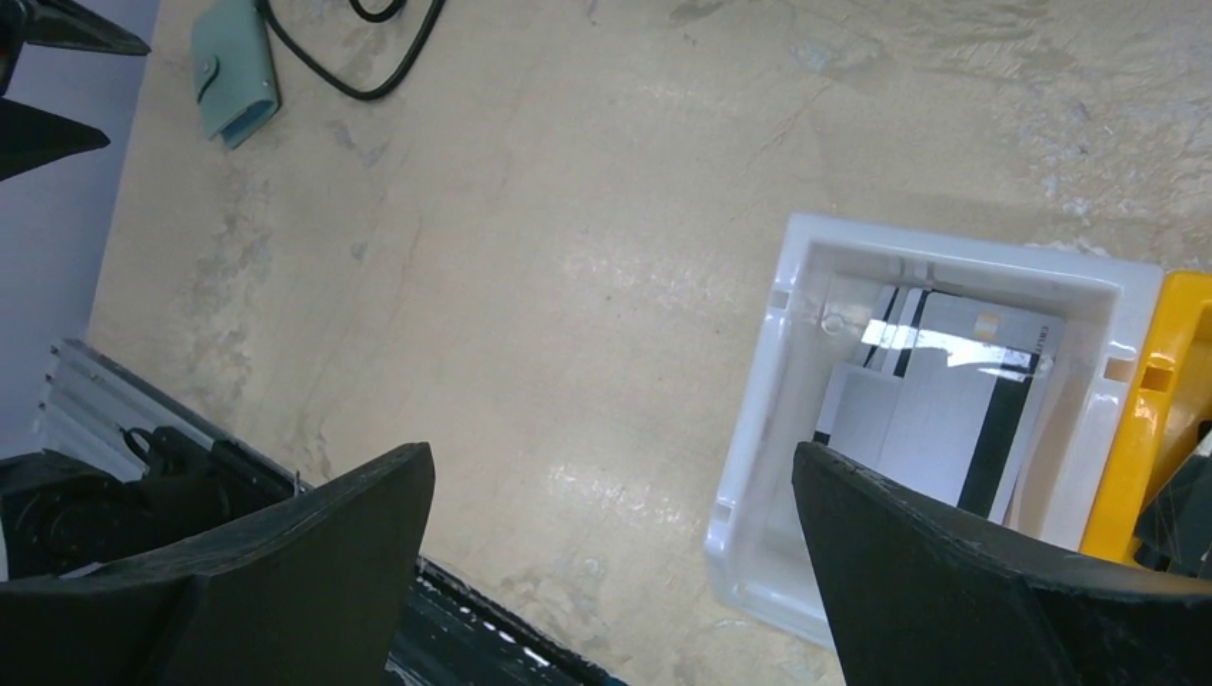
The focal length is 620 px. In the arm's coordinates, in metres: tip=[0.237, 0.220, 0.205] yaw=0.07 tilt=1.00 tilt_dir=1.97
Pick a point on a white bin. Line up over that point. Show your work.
White bin: pixel (843, 256)
Spot straight below the gripper: (739, 442)
Offset right in the picture ≈ 0.041 m
Offset up in the picture ≈ 0.074 m
Picture right, in the arm's axes = (cos(yaw), sin(yaw)) = (cos(0.07), sin(0.07)) = (0.998, 0.070)
Picture up, in the arm's axes = (-sin(yaw), cos(yaw)) = (-0.070, 0.998)
Move = offset right × picture right + offset up × picture up = 0.041 × (0.998, 0.070) + 0.074 × (-0.070, 0.998) = (0.036, 0.077) m
New position = tip + move = (0.237, 0.220) + (0.036, 0.077) = (0.273, 0.297) m
Distance to move = √(0.036² + 0.077²) = 0.085 m
Already lined up (within 0.02 m)? 0.085 ≥ 0.02, so no
